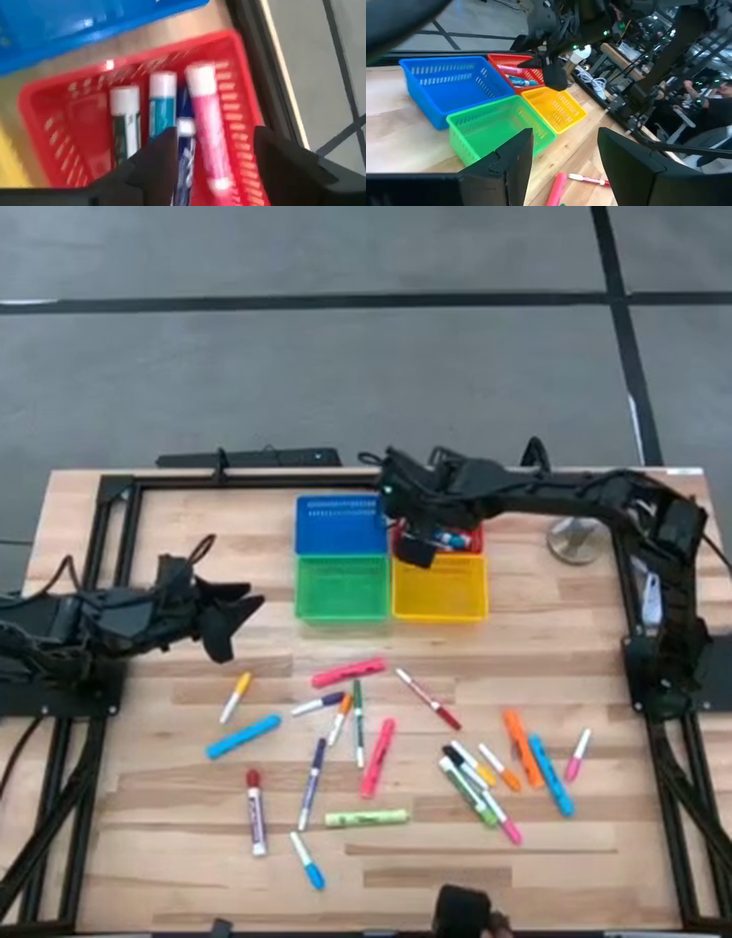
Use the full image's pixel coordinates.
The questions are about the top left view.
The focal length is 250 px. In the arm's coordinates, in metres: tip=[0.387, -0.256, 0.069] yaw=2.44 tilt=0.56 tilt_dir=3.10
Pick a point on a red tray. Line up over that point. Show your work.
Red tray: pixel (48, 107)
Going straight down, the gripper lands at: (170, 118)
Gap right in the image ≈ -0.068 m
Gap up in the image ≈ 0.011 m
Image right, in the arm's axes = (cos(yaw), sin(yaw)) = (cos(2.44), sin(2.44)) = (-0.764, 0.645)
Image up, in the arm's axes = (-sin(yaw), cos(yaw)) = (-0.645, -0.764)
Move = gap right * image right + gap up * image up = -0.068 * (-0.764, 0.645) + 0.011 * (-0.645, -0.764) = (0.045, -0.052) m
Target = tip + move = (0.387, -0.256) + (0.045, -0.052) = (0.432, -0.308) m
Distance to move = sqrt(0.045^2 + (-0.052)^2) = 0.069 m
Lined up before moving (within 0.02 m)? 0.069 >= 0.02, so no
